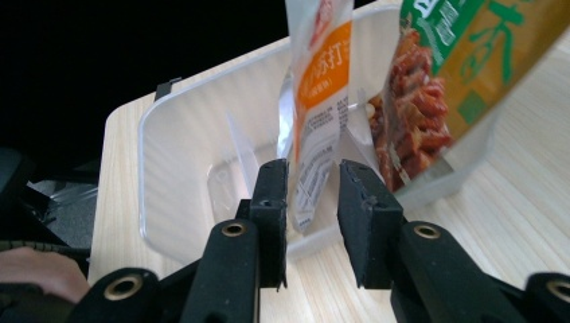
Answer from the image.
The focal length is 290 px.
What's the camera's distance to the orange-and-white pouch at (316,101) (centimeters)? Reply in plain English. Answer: The camera is separated from the orange-and-white pouch at (316,101) by 18.2 centimetres.
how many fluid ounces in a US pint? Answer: There are 16 fluid ounces in a US pint.
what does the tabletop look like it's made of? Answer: light wood or wood laminate
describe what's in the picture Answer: A black two-jaw gripper is at a white, see-through bin on a light wood table, with an orange-and-white packet between its jaws and a green and brown food bag to the right.
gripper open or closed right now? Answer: partly open
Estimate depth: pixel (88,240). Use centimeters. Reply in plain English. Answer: In this image, the depth of pixel (88,240) is roughly 109.1 centimetres.
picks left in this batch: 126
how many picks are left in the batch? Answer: There are 126 picks left in the batch.
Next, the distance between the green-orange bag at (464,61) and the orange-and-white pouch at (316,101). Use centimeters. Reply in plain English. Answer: The segment joining the green-orange bag at (464,61) and the orange-and-white pouch at (316,101) has a length of 8.1 centimetres.
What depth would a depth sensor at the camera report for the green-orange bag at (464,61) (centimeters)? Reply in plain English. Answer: Seen from the camera, the green-orange bag at (464,61) lies at a depth of 14.9 centimetres.
